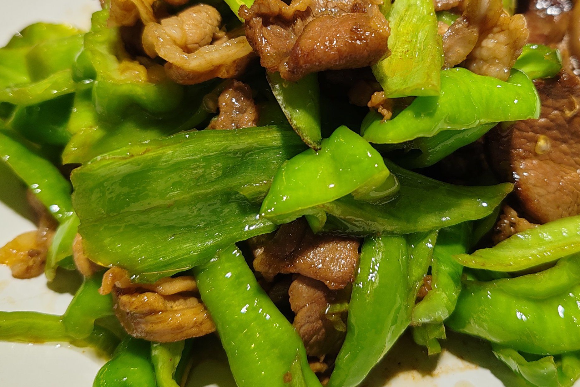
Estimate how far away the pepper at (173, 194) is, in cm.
15.4
